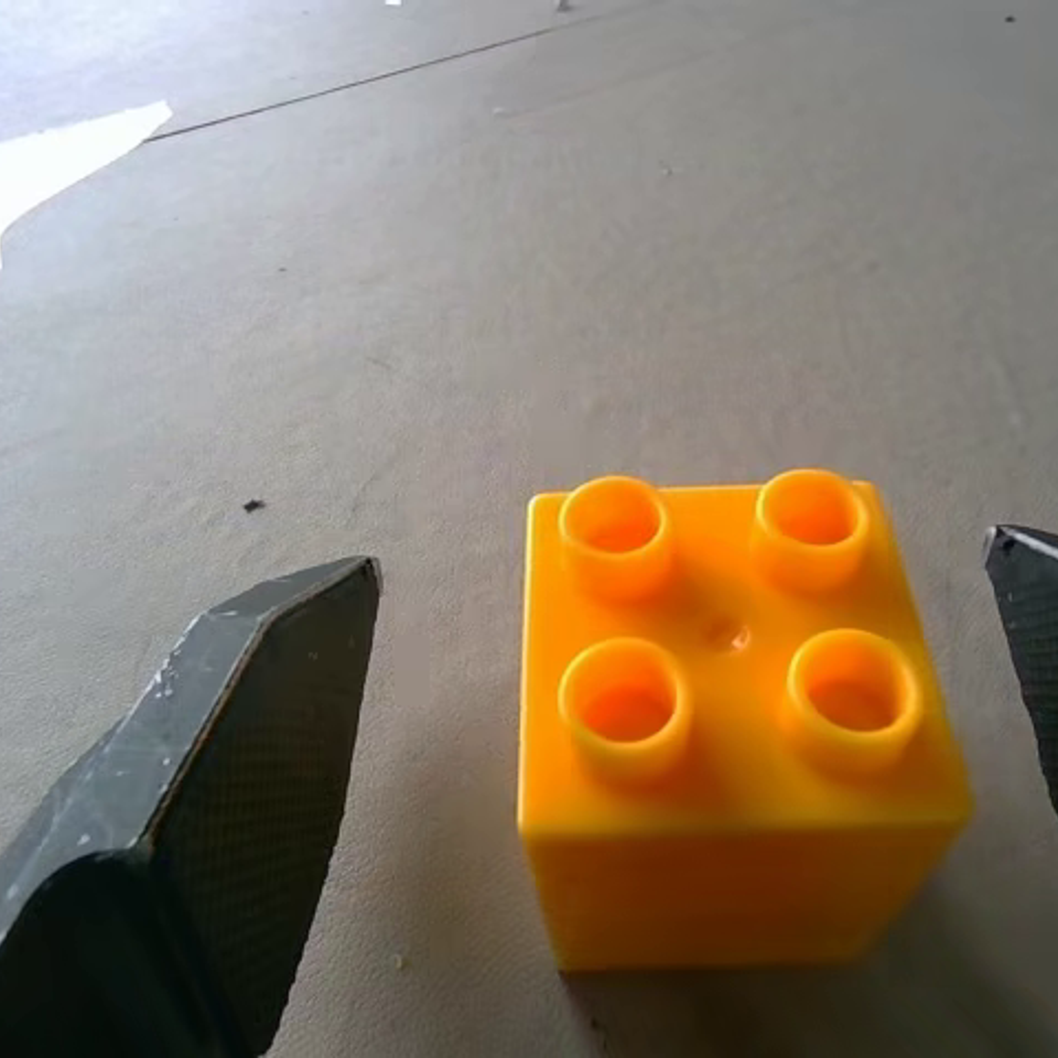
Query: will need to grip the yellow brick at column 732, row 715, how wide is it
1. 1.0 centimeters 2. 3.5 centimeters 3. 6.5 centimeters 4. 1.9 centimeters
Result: 2
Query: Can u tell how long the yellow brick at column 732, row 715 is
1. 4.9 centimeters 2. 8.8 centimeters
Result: 1
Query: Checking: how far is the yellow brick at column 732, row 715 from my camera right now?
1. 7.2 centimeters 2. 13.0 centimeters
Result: 1
